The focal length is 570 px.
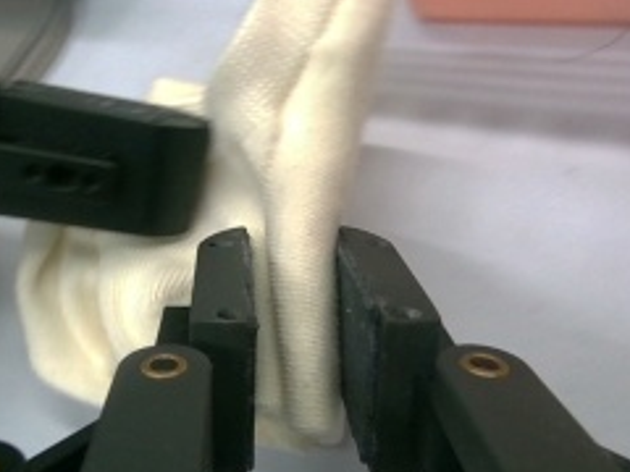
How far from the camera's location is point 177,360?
0.066 meters

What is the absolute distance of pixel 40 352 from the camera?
0.330 feet

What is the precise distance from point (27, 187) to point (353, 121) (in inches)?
2.35

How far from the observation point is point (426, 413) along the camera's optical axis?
0.073 meters

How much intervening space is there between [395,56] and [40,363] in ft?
0.374

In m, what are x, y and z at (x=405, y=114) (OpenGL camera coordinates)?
(0.021, 0.030, -0.143)

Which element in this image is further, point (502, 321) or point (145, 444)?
point (502, 321)

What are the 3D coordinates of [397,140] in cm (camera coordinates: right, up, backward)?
(1.9, 2.3, -13.9)

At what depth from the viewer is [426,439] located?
0.072m

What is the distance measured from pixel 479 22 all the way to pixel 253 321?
0.373ft

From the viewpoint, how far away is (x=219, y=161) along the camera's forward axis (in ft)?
0.321

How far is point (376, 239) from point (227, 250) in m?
0.024

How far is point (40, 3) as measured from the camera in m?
0.207

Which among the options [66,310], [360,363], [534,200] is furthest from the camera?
[534,200]

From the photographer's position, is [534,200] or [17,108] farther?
[534,200]

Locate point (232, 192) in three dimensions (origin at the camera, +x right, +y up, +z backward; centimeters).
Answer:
(-1.4, 0.7, -9.7)

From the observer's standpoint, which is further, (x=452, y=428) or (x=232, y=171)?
(x=232, y=171)

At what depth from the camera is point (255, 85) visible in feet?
0.300

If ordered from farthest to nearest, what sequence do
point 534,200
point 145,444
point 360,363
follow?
point 534,200 > point 360,363 > point 145,444

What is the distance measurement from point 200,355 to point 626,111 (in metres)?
0.108

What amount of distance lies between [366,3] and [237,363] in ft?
0.190

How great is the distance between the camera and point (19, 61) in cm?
18.9

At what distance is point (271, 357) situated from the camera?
0.297 ft
